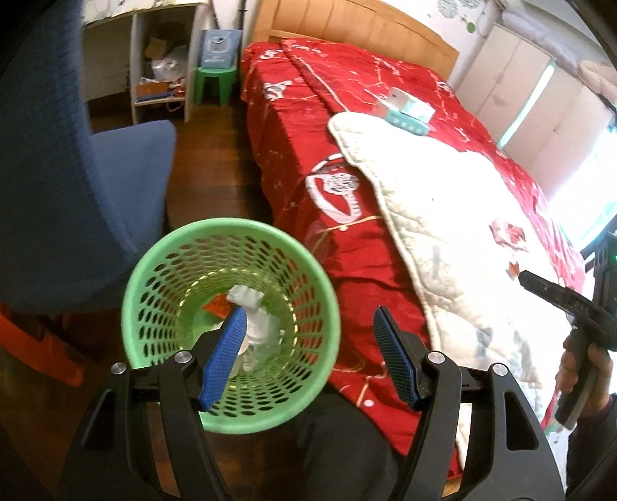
Find the distance between the green stool at pixel (223,94) and the camera.
A: 1.827 m
B: 1.273 m
B
Which is nearest the camera out of the red wrapper at pixel (217,306) and the point at (476,355)?
A: the red wrapper at pixel (217,306)
B: the point at (476,355)
B
By how much does the camera's distance to the point at (162,97) exceed its distance to the point at (466,357)?
A: 0.284 m
B: 0.464 m
C: 0.757 m
C
the depth at the point at (148,177)?
A: 0.338 m
B: 0.804 m
C: 0.521 m
D: 0.219 m
A
How far does the point at (445,143) lie from the point of view of this shot?
A: 0.662 m
B: 1.209 m
A
